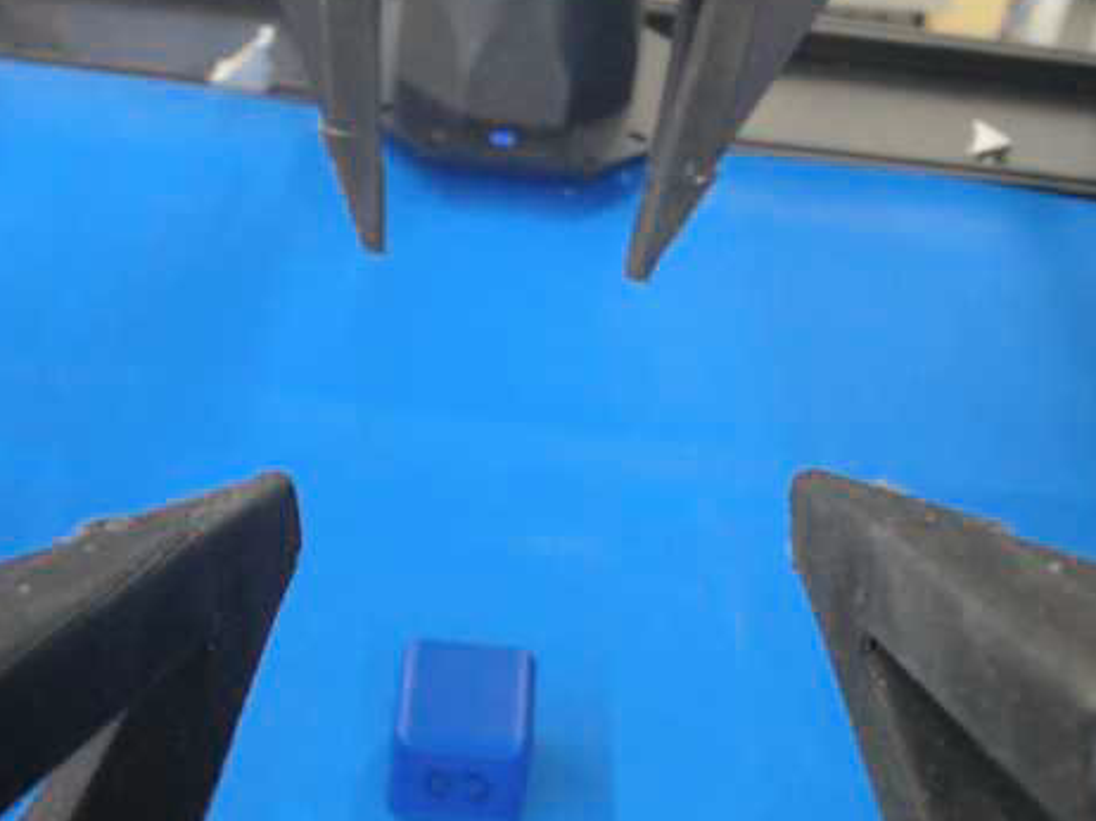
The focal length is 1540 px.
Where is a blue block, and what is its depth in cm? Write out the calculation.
Pixel: (459, 772)
Edge pixels: (394, 727), (531, 741)
Size in the image = sqrt((531 - 394)**2 + (741 - 727)**2) = 138 px
Real size ~ 3.9 cm
Depth = focal length * real size / size in the image = 1540 * 3.9 / 138 = 43.5 cm
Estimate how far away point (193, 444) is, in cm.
57.4
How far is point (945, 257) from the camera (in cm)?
75.1
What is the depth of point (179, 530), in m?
0.129
